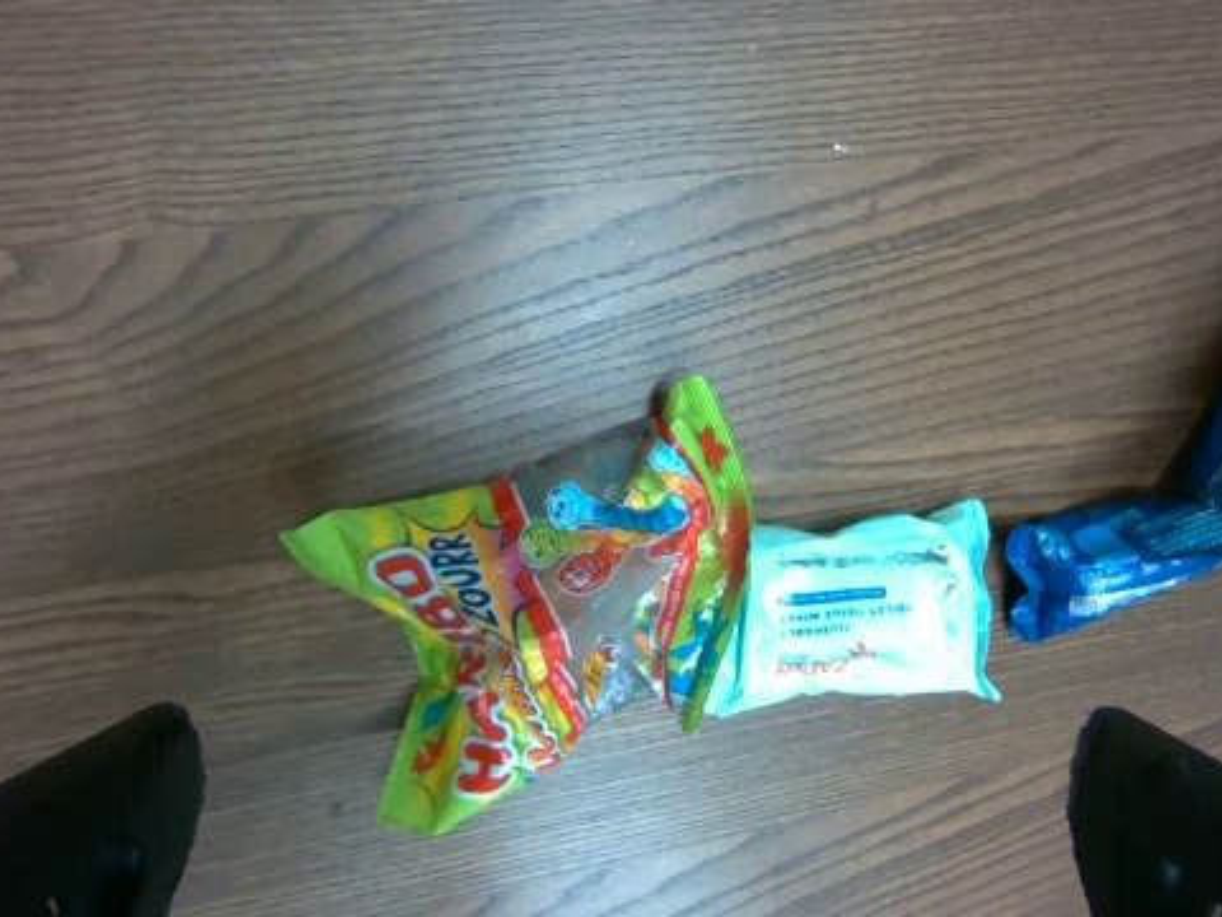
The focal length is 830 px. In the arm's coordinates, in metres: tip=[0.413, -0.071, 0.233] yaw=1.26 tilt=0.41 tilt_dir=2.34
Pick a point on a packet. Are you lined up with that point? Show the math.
Packet: at (866, 615)
Spot straight below the gripper: (507, 497)
Error right in the image ≈ 0.144 m
Error up in the image ≈ -0.050 m
Image right, in the arm's axes = (cos(yaw), sin(yaw)) = (cos(1.26), sin(1.26)) = (0.306, 0.952)
Image up, in the arm's axes = (-sin(yaw), cos(yaw)) = (-0.952, 0.306)
Move = error right × image right + error up × image up = 0.144 × (0.306, 0.952) + (-0.050) × (-0.952, 0.306) = (0.092, 0.122) m
Target = tip + move = (0.413, -0.071) + (0.092, 0.122) = (0.505, 0.051) m
Distance to move = √(0.092² + 0.122²) = 0.153 m
Lined up (within 0.02 m)? 0.153 ≥ 0.02, so no
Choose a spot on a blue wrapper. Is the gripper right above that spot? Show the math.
Blue wrapper: at (1111, 551)
Spot straight below the gripper: (507, 497)
Error right in the image ≈ 0.253 m
Error up in the image ≈ -0.027 m
Image right, in the arm's axes = (cos(yaw), sin(yaw)) = (cos(1.26), sin(1.26)) = (0.306, 0.952)
Image up, in the arm's axes = (-sin(yaw), cos(yaw)) = (-0.952, 0.306)
Move = error right × image right + error up × image up = 0.253 × (0.306, 0.952) + (-0.027) × (-0.952, 0.306) = (0.103, 0.233) m
Target = tip + move = (0.413, -0.071) + (0.103, 0.233) = (0.516, 0.162) m
Distance to move = √(0.103² + 0.233²) = 0.255 m
Lined up (within 0.02 m)? 0.255 ≥ 0.02, so no
